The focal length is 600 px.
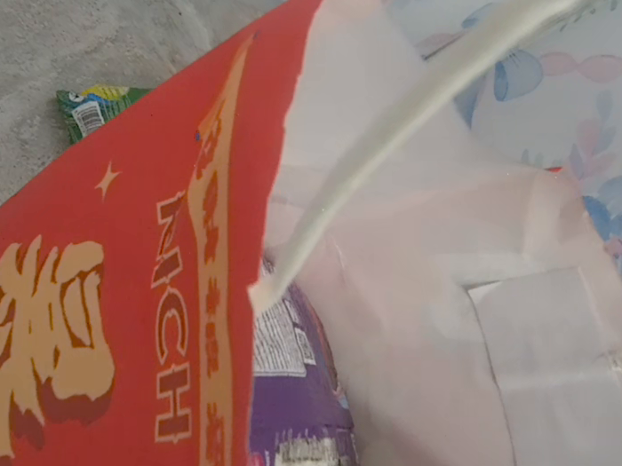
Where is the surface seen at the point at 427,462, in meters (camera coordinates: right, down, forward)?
(0.042, 0.080, 0.239)

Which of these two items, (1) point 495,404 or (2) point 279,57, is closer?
(2) point 279,57

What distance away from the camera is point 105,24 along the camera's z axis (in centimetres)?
42.0

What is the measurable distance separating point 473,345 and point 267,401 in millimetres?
86

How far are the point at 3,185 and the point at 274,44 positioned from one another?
0.281 m

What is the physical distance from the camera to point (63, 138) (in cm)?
36.9

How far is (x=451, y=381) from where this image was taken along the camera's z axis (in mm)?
234

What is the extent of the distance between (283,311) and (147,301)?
4.14 inches

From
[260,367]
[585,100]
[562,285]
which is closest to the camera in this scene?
[260,367]

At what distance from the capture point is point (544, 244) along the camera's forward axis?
0.690ft

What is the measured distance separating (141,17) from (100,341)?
0.388 meters

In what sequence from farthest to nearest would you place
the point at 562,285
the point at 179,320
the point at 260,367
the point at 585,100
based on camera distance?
the point at 585,100
the point at 562,285
the point at 260,367
the point at 179,320

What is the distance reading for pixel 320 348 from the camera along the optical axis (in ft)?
0.762

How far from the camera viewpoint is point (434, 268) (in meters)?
0.228

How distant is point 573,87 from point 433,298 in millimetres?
598

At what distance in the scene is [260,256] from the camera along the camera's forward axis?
0.294 feet

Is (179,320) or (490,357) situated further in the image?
(490,357)

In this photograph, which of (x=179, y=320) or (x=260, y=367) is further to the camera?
(x=260, y=367)

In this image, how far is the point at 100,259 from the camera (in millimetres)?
127

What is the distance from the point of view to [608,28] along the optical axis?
720 mm

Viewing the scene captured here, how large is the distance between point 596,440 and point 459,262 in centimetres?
6.7

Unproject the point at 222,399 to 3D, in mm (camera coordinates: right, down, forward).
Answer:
(-14, 23, 89)

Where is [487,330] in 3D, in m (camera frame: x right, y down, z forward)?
(0.062, 0.032, 0.227)
